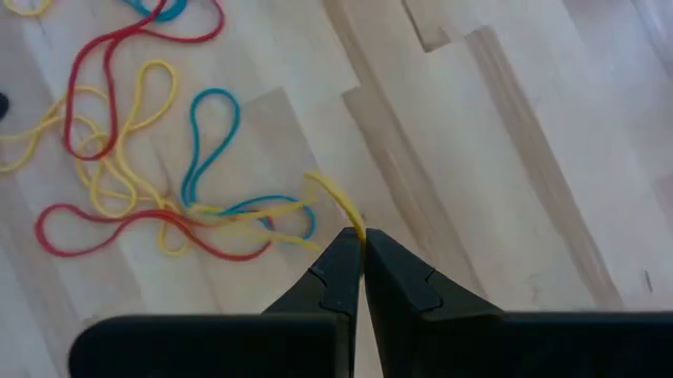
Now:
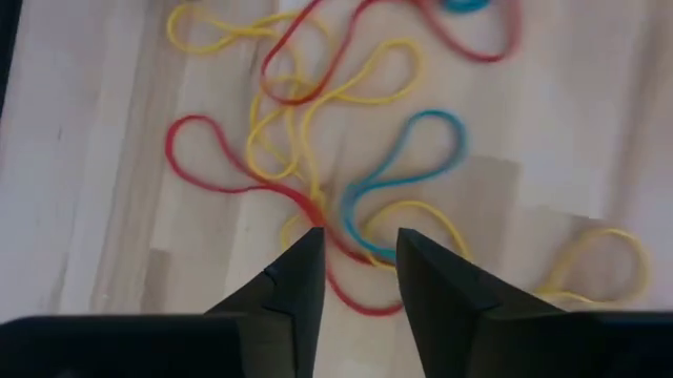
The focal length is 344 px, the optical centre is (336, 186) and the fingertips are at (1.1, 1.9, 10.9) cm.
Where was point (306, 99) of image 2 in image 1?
[111, 143]
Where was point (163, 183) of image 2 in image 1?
[58, 270]
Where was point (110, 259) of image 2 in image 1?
[59, 349]
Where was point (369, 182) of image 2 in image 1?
[195, 169]
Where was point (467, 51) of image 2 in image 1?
[198, 38]
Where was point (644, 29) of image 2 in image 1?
out of view
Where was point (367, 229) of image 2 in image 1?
[215, 202]
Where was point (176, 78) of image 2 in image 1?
[16, 192]
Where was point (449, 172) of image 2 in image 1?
[240, 126]
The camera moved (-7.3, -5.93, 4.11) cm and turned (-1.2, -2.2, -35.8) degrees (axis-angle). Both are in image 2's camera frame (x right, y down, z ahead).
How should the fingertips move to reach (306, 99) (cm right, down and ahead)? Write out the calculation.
Same point in image 1: (111, 143)
Lens distortion: small
Corrected for the turn = (111, 143) rotated by (1.2, 2.2, 35.8) degrees = (195, 19)
Shift in x = 195 - 306 = -111 px
Pixels from centre = 195 - 336 = -141 px
Depth = (focal length * move right - pixels from centre * move ahead) / shift = (344 * (-7.3) - (-141) * 4.11) / (-111) = (-2511.2 - (-579.51)) / (-111) = -1931.69 / (-111) = 17.4 cm
Right of the camera = (x - centre x) * depth / focal length = (306 - 336) * 17.4 / 344 = -1.5 cm
Down from the camera = (y - centre y) * depth / focal length = (99 - 186) * 17.4 / 344 = -4.4 cm
Offset = (right, down, depth) - fingertips = (-1.5, -4.4, 17.4) - (1.1, 1.9, 10.9) = (-2.6, -6.3, 6.5) cm
Between the fingers? no
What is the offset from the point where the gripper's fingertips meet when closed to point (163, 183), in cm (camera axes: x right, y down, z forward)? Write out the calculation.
Same point in image 1: (58, 270)
Lens distortion: small
Corrected for the turn = (58, 270) rotated by (1.2, 2.2, 35.8) degrees = (84, 92)
Shift in y = 92 - 183 = -91 px
Pixels from centre = 92 - 186 = -94 px
Depth = (focal length * move down - pixels from centre * move ahead) / shift = (344 * (-5.93) - (-94) * 4.11) / (-91) = (-2039.92 - (-386.34)) / (-91) = -1653.58 / (-91) = 18.2 cm
Right of the camera = (x - centre x) * depth / focal length = (163 - 336) * 18.2 / 344 = -9.2 cm
Down from the camera = (y - centre y) * depth / focal length = (183 - 186) * 18.2 / 344 = -0.2 cm
Offset = (right, down, depth) - fingertips = (-9.2, -0.2, 18.2) - (1.1, 1.9, 10.9) = (-10.3, -2.1, 7.3) cm
Between the fingers? no
